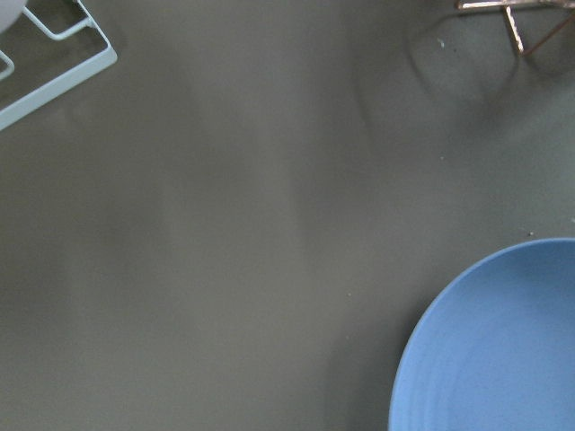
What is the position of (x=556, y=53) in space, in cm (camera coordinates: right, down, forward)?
(19.2, -11.8, 29.8)

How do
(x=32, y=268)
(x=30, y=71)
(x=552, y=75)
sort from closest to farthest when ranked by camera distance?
(x=32, y=268)
(x=30, y=71)
(x=552, y=75)

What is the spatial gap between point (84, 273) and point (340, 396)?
0.551 ft

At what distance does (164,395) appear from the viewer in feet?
0.787

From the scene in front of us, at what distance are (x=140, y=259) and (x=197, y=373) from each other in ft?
0.249

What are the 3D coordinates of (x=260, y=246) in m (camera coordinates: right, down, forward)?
(-0.017, 0.018, 0.259)

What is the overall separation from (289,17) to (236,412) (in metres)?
0.257

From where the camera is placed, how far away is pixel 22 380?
0.236 meters

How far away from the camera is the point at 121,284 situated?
9.82 inches

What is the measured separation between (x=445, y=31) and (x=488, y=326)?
202 millimetres

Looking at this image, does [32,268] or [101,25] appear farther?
[101,25]

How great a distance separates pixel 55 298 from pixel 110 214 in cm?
5.8

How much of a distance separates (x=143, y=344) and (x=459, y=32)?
295mm

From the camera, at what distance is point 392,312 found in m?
0.257

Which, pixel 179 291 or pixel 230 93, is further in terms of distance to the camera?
pixel 230 93

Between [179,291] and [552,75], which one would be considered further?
[552,75]

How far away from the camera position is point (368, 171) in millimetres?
272

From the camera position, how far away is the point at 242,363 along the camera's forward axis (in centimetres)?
24.6

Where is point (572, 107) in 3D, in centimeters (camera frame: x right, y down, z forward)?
(19.9, -7.7, 29.1)

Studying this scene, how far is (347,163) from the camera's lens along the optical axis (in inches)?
10.71

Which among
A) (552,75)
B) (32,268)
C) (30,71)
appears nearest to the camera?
(32,268)

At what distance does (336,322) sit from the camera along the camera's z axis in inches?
9.98

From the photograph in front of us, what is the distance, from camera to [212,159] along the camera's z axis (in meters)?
0.267
